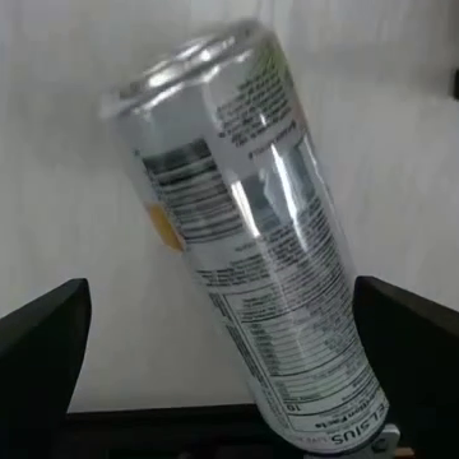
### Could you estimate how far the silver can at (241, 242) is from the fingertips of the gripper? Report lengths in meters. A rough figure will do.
0.02 m

